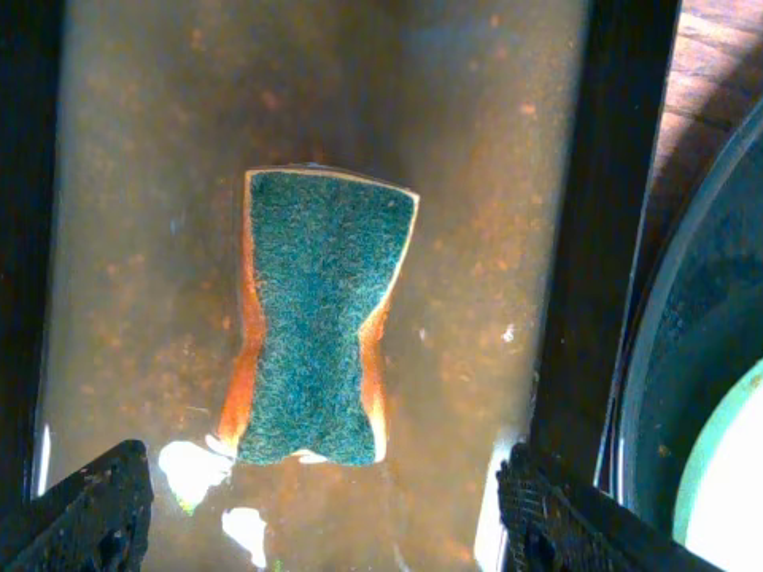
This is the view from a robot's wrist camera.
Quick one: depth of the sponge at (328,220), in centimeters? It's 14.6 cm away.
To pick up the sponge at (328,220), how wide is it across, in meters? 0.043 m
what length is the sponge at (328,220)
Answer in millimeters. around 83 mm
